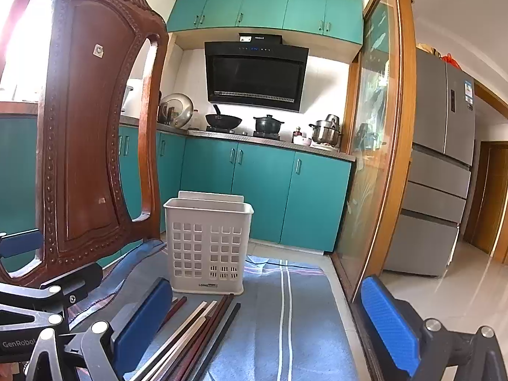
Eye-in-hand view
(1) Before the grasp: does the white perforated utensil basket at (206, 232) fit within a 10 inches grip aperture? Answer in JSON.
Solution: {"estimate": true}
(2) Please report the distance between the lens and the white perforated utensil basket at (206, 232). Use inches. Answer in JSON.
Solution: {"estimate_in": 14}
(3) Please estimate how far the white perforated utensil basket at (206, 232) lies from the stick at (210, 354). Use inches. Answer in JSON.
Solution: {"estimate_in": 7}
